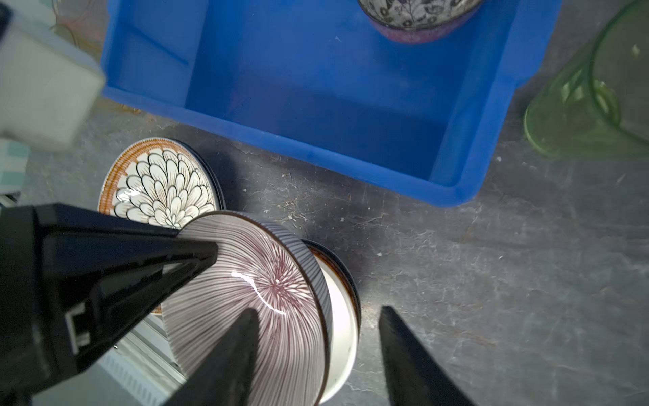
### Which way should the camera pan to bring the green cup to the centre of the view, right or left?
right

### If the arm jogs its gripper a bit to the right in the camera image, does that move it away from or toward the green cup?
toward

